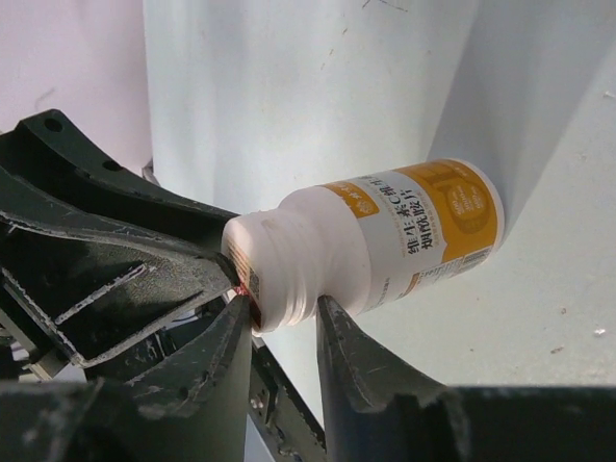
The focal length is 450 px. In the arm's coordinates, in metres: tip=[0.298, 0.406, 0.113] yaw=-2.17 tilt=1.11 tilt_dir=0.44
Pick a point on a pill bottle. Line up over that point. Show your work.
Pill bottle: pixel (362, 238)
Going straight down, the gripper lands at: (476, 247)
Gap right in the image ≈ 0.008 m (measured in the arm's xy plane; from this camera angle, the point appears left of the landing spot)
Gap up in the image ≈ 0.021 m
Image right, in the arm's axes = (cos(yaw), sin(yaw)) = (cos(-2.17), sin(-2.17)) = (-0.564, -0.826)
Image up, in the arm's axes = (-sin(yaw), cos(yaw)) = (0.826, -0.564)
Move = gap right · image right + gap up · image up = 0.008 · (-0.564, -0.826) + 0.021 · (0.826, -0.564) = (0.013, -0.018) m
Target = tip + move = (0.298, 0.406) + (0.013, -0.018) = (0.311, 0.388) m
Length of the move = √(0.013² + (-0.018)²) = 0.022 m
Lined up already (within 0.02 m)? 0.022 ≥ 0.02, so no
